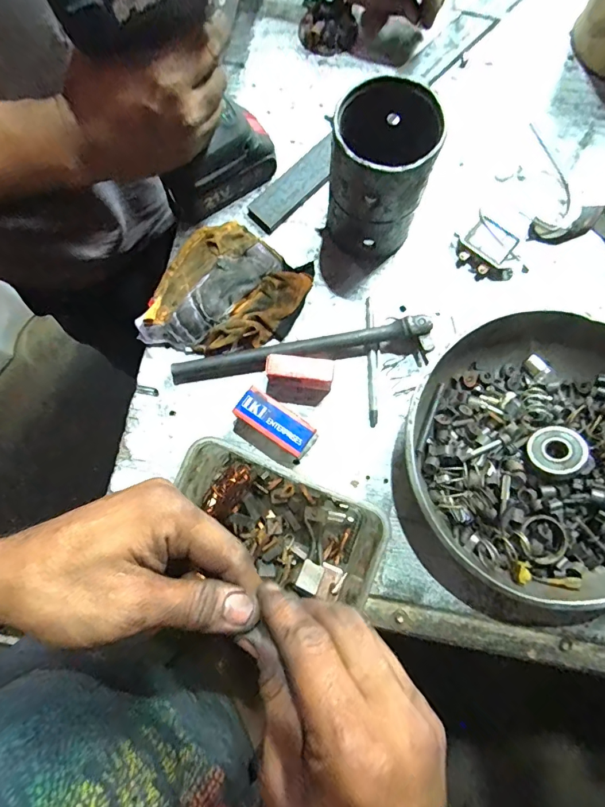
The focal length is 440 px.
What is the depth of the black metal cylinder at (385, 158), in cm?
40.4
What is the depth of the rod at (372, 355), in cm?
43.4
